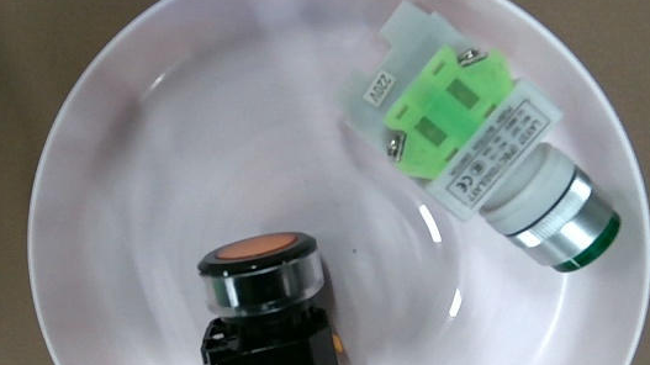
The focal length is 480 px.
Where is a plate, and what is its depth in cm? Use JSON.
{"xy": [201, 136], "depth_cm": 14.9}
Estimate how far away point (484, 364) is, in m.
0.159
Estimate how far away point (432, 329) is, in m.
0.159
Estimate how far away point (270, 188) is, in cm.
15.2
